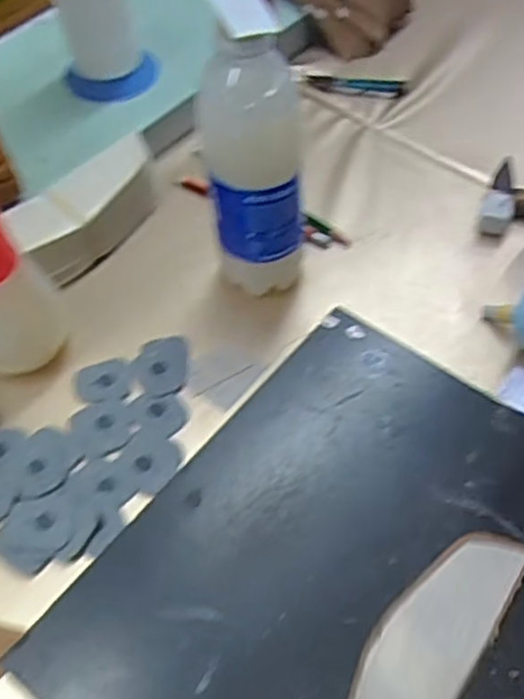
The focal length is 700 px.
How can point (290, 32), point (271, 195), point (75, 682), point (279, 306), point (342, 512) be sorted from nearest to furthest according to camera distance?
point (75, 682) → point (342, 512) → point (271, 195) → point (279, 306) → point (290, 32)

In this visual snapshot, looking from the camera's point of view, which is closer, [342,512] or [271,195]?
[342,512]

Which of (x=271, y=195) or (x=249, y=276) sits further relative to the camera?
(x=249, y=276)

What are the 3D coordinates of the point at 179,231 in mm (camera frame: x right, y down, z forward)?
(-64, -92, 564)

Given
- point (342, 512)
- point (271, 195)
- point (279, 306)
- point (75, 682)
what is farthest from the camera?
point (279, 306)

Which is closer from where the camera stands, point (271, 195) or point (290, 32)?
point (271, 195)

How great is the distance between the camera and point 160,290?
52.6 centimetres

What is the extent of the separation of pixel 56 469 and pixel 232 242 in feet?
0.616

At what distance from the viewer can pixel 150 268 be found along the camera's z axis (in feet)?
1.751

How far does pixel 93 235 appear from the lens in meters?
0.544

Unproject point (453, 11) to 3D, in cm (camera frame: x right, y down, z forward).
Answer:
(20.9, -36.6, 76.1)

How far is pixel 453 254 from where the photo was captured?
0.552m

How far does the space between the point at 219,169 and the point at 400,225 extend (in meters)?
0.191

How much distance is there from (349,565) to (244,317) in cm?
20.8

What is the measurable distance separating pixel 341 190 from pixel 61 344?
25.0cm

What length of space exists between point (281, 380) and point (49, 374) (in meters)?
0.164

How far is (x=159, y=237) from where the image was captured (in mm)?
554

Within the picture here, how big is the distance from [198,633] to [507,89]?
1.897 ft

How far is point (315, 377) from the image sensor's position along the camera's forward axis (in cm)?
45.9

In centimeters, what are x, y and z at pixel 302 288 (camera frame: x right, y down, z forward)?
(3.2, -4.6, 52.9)

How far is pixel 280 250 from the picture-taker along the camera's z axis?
0.485 m

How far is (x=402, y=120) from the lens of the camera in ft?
2.098

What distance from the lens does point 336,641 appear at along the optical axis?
0.361m
